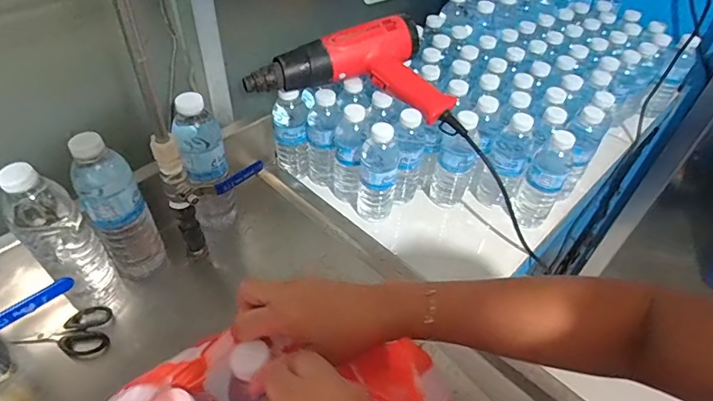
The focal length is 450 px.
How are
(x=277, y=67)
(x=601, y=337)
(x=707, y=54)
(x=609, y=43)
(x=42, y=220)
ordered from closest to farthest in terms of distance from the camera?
(x=601, y=337), (x=42, y=220), (x=277, y=67), (x=609, y=43), (x=707, y=54)

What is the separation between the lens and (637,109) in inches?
36.72

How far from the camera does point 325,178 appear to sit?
0.778 m

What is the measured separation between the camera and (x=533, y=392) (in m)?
0.520

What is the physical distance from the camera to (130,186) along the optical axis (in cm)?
51.9

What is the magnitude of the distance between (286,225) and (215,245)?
0.112 metres

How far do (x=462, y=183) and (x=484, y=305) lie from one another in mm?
454

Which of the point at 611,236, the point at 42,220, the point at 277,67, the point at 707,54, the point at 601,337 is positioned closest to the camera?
the point at 601,337

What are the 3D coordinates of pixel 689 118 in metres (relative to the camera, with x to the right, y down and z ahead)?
(0.791, -0.194, 1.083)

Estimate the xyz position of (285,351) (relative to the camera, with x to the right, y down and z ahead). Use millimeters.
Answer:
(-58, 124, 370)

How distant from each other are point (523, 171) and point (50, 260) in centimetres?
65.1

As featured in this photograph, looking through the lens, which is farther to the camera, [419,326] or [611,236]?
[611,236]

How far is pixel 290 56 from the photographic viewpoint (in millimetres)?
650

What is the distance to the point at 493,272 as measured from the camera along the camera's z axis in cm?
67.9

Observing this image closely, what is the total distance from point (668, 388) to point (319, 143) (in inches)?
20.86

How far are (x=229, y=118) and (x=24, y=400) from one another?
44.1 cm

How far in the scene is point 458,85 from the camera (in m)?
0.716

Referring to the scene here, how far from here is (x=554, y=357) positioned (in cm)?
36.4

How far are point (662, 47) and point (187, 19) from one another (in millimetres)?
854

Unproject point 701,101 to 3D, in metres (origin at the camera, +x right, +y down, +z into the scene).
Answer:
(0.773, -0.222, 1.023)

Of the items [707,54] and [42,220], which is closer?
[42,220]

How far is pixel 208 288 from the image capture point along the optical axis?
0.667 metres
